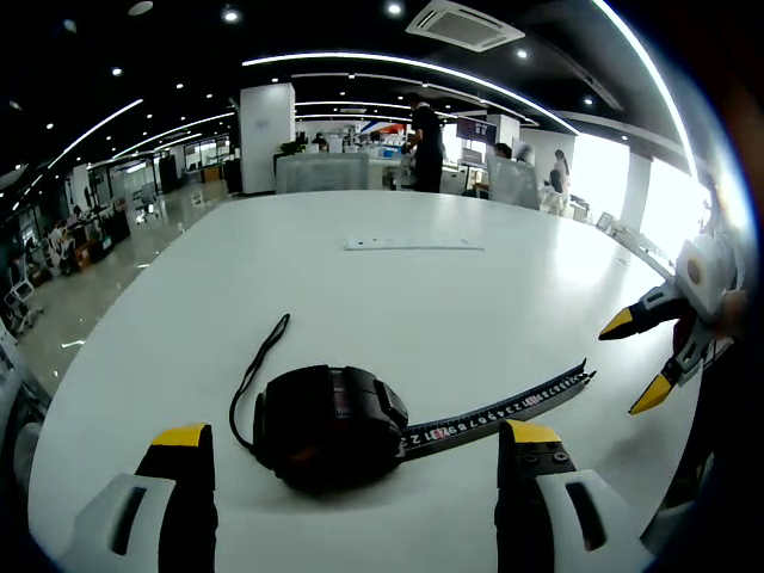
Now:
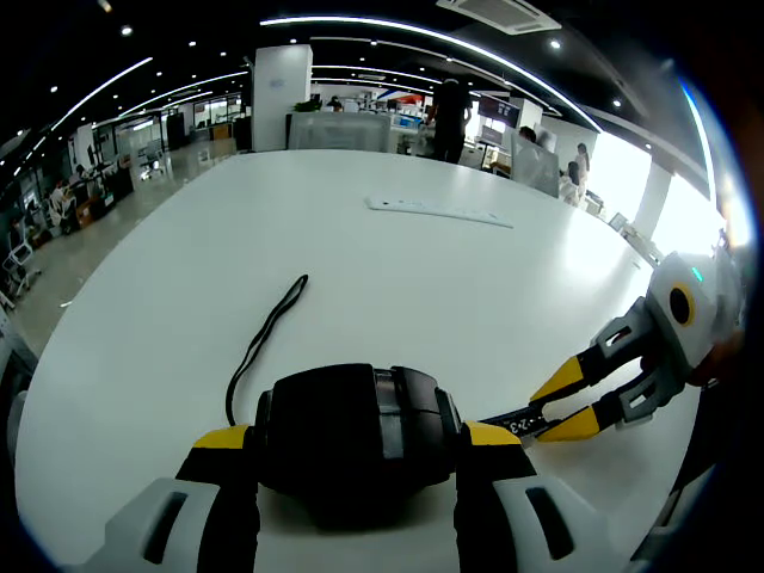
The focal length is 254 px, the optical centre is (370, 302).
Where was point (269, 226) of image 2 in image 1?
[258, 272]
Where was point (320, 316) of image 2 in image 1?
[302, 347]
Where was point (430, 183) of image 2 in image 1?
[406, 216]
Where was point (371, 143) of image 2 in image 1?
[354, 181]
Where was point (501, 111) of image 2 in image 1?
[479, 131]
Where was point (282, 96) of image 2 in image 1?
[268, 136]
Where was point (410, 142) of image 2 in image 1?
[394, 173]
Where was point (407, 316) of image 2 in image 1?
[375, 342]
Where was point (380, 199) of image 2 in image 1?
[355, 240]
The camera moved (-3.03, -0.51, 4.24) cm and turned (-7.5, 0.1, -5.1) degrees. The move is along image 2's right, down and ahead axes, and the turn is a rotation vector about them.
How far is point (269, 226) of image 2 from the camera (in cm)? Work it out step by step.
In image 1: (258, 272)
Lens distortion: too large to triangulate
Depth by eye ≈ 31.5 cm
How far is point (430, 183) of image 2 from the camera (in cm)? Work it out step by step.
In image 1: (406, 216)
Lens distortion: too large to triangulate
Depth by eye ≈ 56.8 cm
